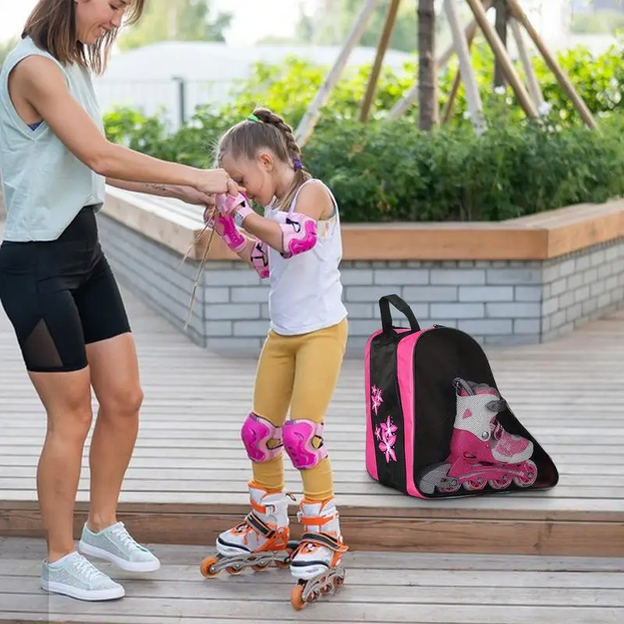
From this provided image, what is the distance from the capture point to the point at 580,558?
5136mm

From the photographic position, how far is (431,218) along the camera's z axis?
939 centimetres

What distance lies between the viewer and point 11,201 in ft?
14.3

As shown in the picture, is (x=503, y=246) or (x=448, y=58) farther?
(x=448, y=58)

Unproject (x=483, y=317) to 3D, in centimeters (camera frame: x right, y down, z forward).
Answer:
(80, 3, 870)

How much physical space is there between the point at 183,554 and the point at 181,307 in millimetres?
4435

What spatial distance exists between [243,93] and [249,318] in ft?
25.8

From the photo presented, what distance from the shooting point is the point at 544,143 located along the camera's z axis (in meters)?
9.60

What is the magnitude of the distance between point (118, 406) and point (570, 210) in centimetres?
547

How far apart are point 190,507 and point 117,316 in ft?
2.58

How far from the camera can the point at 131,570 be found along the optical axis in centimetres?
480

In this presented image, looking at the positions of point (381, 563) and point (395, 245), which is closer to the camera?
point (381, 563)

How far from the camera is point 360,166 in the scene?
29.9 feet

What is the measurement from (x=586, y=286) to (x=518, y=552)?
4.54m

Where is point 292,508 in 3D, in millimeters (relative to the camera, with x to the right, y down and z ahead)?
(-55, 546, 5216)

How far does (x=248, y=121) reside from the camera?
4.62 m

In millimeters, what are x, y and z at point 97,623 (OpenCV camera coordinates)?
(-507, 738, 4454)

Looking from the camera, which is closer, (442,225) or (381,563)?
(381,563)

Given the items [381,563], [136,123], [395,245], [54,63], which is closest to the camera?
[54,63]

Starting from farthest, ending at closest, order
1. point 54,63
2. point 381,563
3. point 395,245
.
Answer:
point 395,245 > point 381,563 > point 54,63

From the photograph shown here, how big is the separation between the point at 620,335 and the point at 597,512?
417cm

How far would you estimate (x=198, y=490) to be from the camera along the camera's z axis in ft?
17.7

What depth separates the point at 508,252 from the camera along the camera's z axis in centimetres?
853
